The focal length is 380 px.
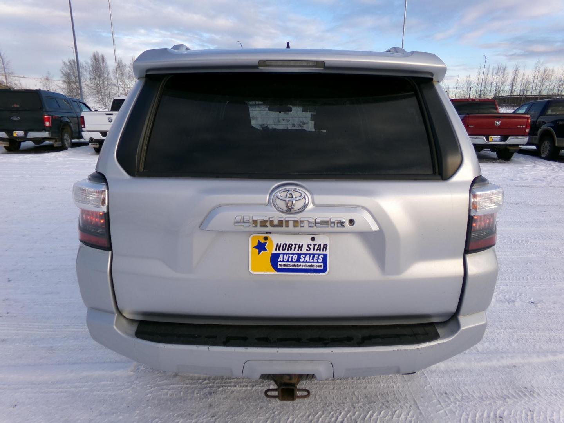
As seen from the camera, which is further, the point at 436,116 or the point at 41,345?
the point at 41,345

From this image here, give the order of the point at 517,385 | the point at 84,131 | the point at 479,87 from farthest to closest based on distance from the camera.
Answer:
1. the point at 479,87
2. the point at 84,131
3. the point at 517,385

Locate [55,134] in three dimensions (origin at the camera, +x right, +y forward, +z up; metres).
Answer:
(-7.99, 13.34, 2.73)

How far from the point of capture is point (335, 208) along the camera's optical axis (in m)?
1.62

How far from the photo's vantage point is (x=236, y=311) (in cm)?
173

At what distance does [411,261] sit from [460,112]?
14.1 m

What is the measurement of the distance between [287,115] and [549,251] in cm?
430

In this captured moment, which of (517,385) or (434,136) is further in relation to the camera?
(517,385)

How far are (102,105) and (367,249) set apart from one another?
54388mm

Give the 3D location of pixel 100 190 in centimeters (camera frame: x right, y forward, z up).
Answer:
(-83, 172, 10)

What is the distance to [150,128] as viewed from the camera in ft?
5.90

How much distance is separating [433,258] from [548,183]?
8.76 metres

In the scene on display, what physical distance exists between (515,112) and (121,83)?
54.3 meters

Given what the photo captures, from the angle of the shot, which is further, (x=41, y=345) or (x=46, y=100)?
(x=46, y=100)

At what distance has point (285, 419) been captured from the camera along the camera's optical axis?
2.14 metres

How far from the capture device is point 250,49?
5.89ft

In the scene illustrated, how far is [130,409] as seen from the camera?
7.16 ft

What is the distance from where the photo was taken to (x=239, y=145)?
5.75 ft

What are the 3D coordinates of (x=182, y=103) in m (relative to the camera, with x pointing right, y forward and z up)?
(-0.48, 1.82, 0.52)

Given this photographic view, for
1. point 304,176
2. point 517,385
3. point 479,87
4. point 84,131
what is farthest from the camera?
point 479,87

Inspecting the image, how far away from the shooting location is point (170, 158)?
175 cm

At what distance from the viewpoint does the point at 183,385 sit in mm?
2393

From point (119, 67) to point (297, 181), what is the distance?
6604 centimetres
